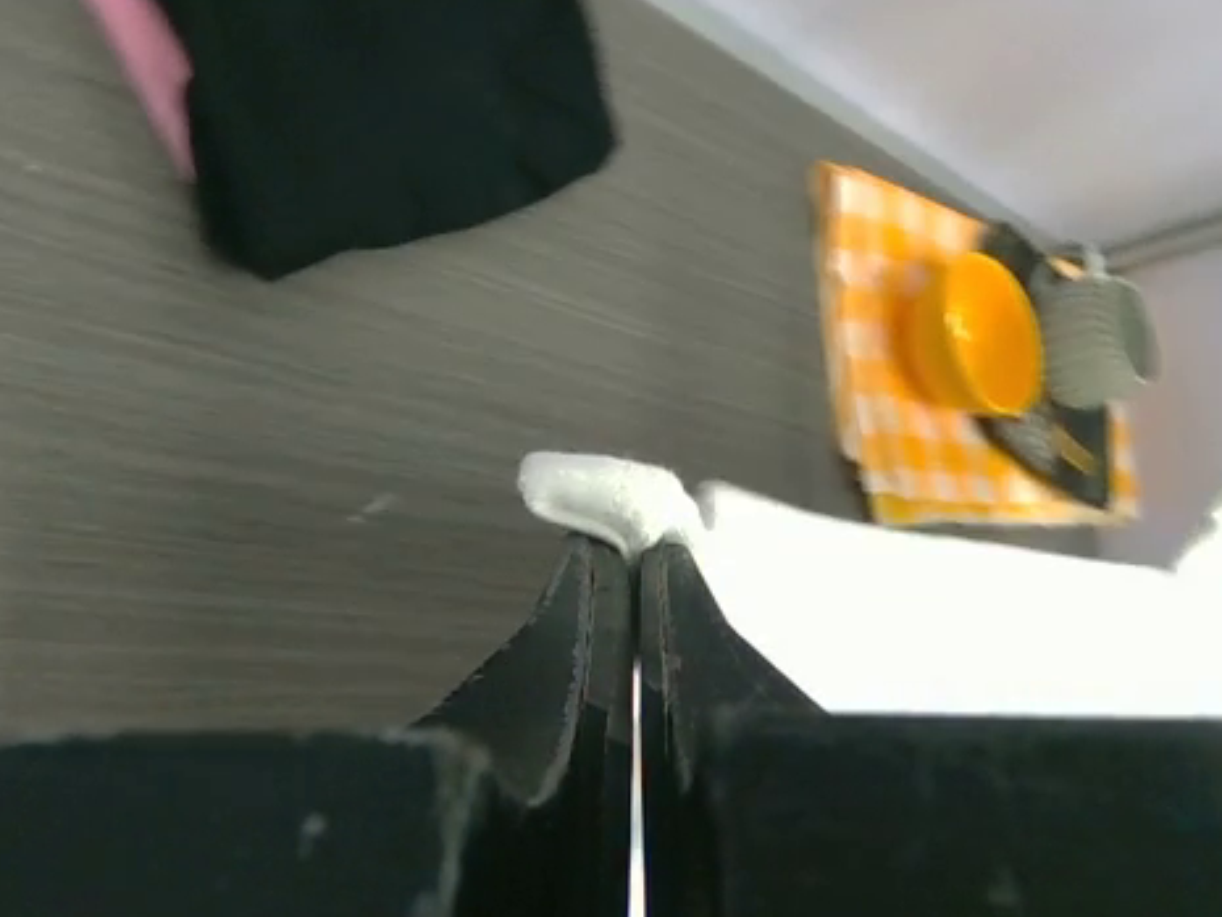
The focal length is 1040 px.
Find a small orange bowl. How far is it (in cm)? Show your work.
Pixel: (971, 324)
Opposite edges: (972, 253), (972, 411)
Size in the image = 411 - 253 = 158 px
Real size: about 11.1 cm
Distance = focal length * real size / size in the image = 1040 * 11.1 / 158 = 73.1 cm
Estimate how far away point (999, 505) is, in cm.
74.8
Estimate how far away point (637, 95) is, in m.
0.591
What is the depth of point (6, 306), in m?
0.350
